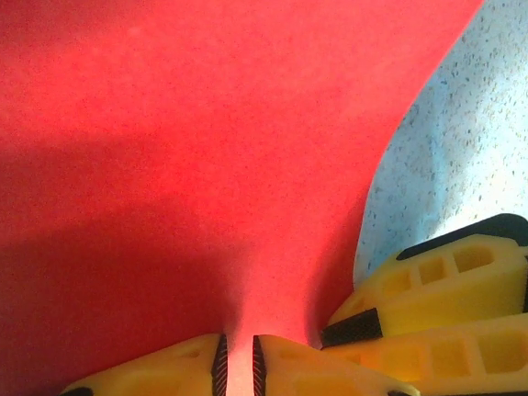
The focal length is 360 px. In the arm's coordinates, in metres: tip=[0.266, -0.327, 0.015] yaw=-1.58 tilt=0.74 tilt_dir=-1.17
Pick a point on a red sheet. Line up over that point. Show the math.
Red sheet: at (157, 164)
Where the gripper would land: (235, 348)
Error right in the picture ≈ -0.021 m
Error up in the picture ≈ 0.049 m
Picture right, in the arm's axes = (cos(yaw), sin(yaw)) = (cos(-1.58), sin(-1.58)) = (-0.009, -1.000)
Picture up, in the arm's axes = (-sin(yaw), cos(yaw)) = (1.000, -0.009)
Move = error right × picture right + error up × picture up = -0.021 × (-0.009, -1.000) + 0.049 × (1.000, -0.009) = (0.049, 0.021) m
Target = tip + move = (0.266, -0.327) + (0.049, 0.021) = (0.315, -0.306) m
Distance to move = √(0.049² + 0.021²) = 0.053 m
Already lined up (within 0.02 m)? 0.053 ≥ 0.02, so no
